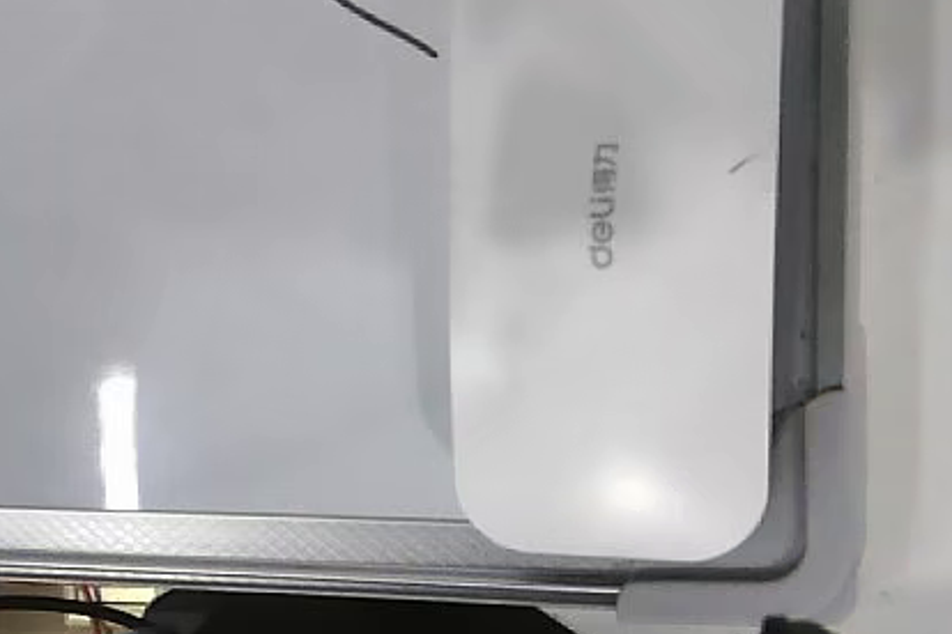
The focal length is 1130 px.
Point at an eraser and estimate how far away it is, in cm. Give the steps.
Position in the image: (622, 249)
Endpoints: (452, 255), (774, 257)
Span in the image = √((774 - 452)² + (257 - 255)²) = 322 px
Actual span ≈ 6.2 cm
Depth = focal length · actual span / span in the image = 1130 · 6.2 / 322 = 21.8 cm
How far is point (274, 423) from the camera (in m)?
0.275
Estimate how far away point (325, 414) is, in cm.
27.2
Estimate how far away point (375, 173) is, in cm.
26.2
